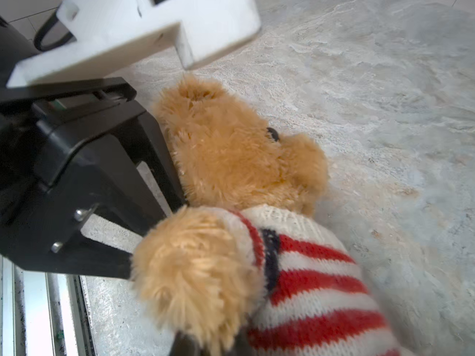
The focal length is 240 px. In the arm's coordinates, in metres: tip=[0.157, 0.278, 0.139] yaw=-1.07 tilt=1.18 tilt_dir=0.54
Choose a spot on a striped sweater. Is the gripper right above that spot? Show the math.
Striped sweater: pixel (319, 320)
Spot straight below the gripper: (217, 347)
Gap right in the image ≈ 0.043 m
Gap up in the image ≈ -0.007 m, after correcting for the viewing angle (in raw pixels, the point is above the landing spot)
Image right, in the arm's axes = (cos(yaw), sin(yaw)) = (cos(-1.07), sin(-1.07)) = (0.480, -0.877)
Image up, in the arm's axes = (-sin(yaw), cos(yaw)) = (0.877, 0.480)
Move = gap right * image right + gap up * image up = 0.043 * (0.480, -0.877) + (-0.007) * (0.877, 0.480) = (0.015, -0.041) m
Goal = tip + move = (0.157, 0.278) + (0.015, -0.041) = (0.172, 0.237) m
Length of the move = sqrt(0.015^2 + (-0.041)^2) = 0.044 m
Lined up (within 0.02 m)? 0.044 >= 0.02, so no
